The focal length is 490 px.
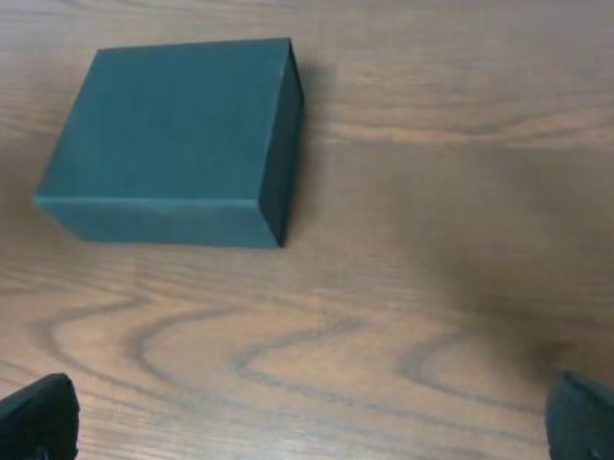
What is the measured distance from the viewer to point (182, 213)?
39.2cm

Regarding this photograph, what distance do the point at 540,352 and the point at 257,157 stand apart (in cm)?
26.4

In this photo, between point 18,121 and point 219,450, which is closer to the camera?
point 219,450

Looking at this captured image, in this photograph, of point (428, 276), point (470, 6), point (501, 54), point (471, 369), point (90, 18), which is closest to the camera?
point (471, 369)

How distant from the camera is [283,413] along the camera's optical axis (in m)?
0.38

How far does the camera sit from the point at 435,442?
0.35 metres

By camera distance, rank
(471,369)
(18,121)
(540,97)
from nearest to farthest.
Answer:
1. (471,369)
2. (540,97)
3. (18,121)

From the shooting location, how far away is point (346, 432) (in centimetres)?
36.2

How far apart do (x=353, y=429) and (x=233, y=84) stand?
30.3cm

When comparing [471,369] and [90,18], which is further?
[90,18]

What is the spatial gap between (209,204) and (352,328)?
0.15 metres

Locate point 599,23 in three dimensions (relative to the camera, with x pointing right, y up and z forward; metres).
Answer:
(0.300, 0.212, 0.494)

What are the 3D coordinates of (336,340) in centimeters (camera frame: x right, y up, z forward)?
(2.4, -9.0, 39.5)

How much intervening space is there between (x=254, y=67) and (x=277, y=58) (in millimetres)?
23

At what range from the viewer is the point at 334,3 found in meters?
0.58

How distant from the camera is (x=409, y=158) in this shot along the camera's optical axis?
46.1cm

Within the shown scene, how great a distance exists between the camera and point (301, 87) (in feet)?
1.63

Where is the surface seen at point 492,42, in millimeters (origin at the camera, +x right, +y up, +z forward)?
(195, 197, 508)

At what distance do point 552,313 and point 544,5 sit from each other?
0.34 meters

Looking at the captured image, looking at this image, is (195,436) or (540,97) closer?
(195,436)

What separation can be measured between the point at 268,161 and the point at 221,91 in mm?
88

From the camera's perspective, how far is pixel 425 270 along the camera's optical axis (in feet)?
1.34

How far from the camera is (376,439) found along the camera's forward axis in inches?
14.03
